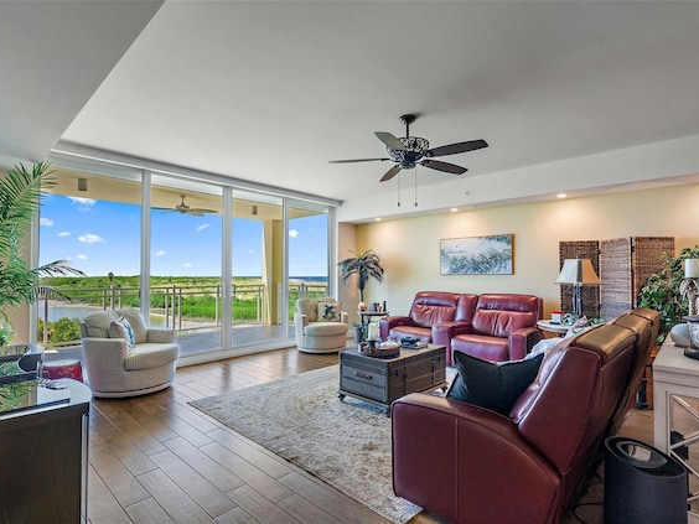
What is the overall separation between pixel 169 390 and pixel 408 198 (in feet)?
14.5

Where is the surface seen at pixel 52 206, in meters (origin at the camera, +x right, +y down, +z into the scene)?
(-3.49, -0.66, 4.42)

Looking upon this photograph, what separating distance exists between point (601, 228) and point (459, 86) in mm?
3309

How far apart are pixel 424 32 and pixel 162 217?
172 inches

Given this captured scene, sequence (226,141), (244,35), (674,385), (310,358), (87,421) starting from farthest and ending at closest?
(310,358)
(226,141)
(244,35)
(674,385)
(87,421)

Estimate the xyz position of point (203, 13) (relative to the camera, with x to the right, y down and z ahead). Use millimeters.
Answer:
(-794, -1357, 2048)

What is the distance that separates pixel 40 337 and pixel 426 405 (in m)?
4.86

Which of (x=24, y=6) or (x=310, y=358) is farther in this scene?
(x=310, y=358)

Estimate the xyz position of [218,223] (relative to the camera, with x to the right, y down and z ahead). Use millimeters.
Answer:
(-2026, -594, 5821)

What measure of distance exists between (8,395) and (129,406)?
7.64 ft

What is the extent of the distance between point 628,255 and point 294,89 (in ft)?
13.3

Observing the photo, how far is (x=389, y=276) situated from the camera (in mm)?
7311

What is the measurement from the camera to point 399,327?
5.80 metres

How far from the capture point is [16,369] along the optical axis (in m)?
2.15

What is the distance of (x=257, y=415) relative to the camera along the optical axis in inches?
132

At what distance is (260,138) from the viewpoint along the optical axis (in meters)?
3.96

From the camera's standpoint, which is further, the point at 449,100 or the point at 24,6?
the point at 449,100

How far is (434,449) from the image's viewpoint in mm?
1900

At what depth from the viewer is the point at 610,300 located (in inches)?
182

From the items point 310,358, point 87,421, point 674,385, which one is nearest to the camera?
point 87,421

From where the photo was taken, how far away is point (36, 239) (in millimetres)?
4175

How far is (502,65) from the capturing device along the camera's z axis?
256cm

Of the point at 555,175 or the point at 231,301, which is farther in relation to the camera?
the point at 231,301
